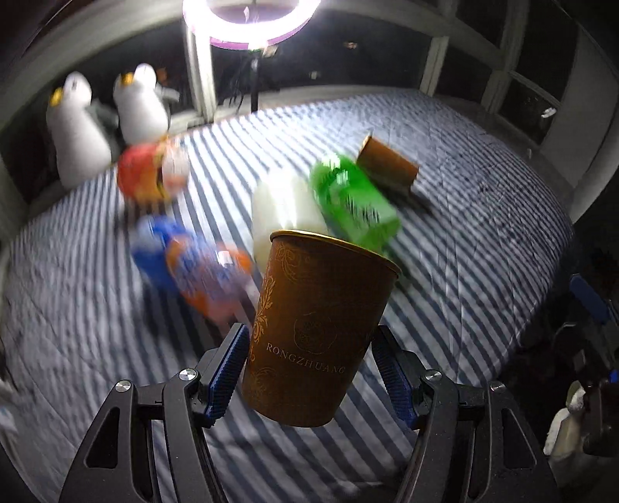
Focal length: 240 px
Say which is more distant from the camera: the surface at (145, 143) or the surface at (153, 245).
surface at (145, 143)
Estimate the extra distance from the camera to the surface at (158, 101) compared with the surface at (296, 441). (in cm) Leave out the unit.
19.0
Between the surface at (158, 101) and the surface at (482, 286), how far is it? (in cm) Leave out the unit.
70.2
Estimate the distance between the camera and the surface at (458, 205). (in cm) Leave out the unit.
34.3
